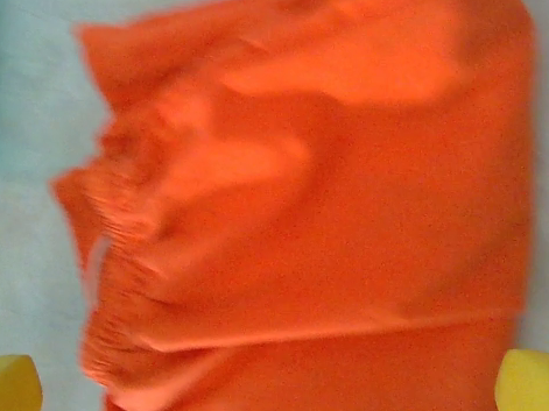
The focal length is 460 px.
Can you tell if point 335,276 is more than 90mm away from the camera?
yes
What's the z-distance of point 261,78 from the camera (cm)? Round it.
20cm
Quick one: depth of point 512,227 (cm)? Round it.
18cm
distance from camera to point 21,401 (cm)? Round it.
9cm
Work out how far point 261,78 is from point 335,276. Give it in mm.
93mm
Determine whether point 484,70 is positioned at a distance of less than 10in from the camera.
yes
